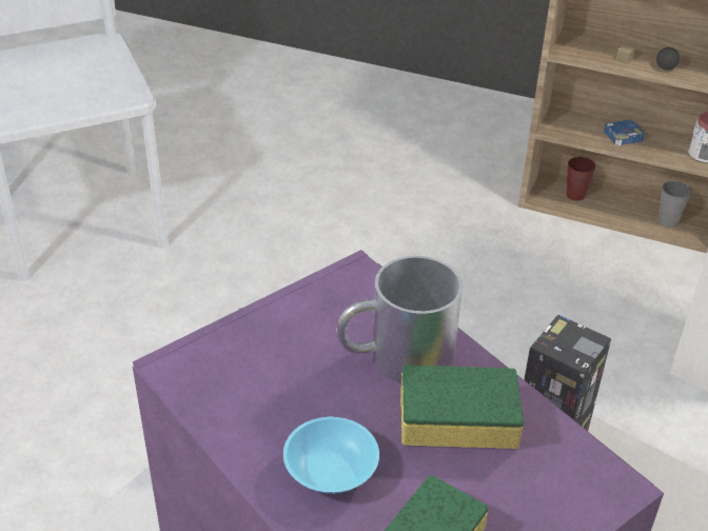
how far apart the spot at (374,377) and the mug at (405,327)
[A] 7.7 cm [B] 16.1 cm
A
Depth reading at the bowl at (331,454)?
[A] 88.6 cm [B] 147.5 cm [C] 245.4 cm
A
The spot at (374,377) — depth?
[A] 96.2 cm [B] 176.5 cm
A
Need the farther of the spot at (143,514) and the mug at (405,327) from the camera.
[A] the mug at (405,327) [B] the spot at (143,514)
B
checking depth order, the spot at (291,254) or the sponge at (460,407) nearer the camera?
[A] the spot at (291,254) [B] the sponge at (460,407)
B
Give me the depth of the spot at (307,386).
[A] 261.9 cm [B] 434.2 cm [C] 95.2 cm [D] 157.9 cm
C
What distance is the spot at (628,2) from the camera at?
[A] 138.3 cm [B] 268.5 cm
B
